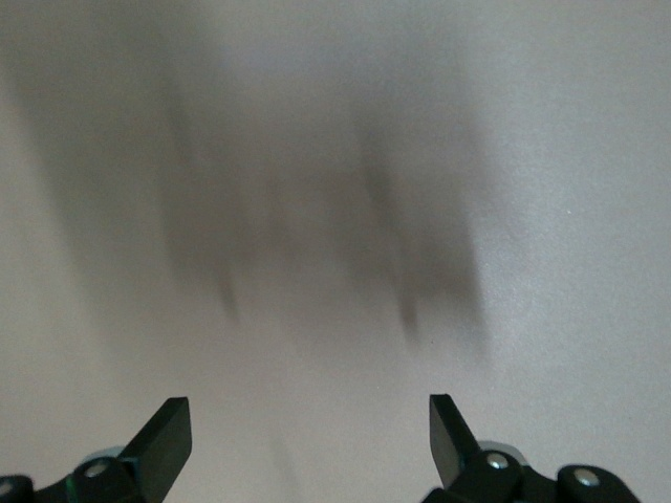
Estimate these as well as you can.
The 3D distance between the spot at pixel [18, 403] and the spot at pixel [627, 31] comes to 0.388 m.
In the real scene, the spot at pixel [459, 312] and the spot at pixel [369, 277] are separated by 0.046 m, point to point.
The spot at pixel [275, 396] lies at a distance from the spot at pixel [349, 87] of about 0.164 m.
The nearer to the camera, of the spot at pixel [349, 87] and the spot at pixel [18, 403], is the spot at pixel [349, 87].
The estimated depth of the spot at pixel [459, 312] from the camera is 0.194 m.
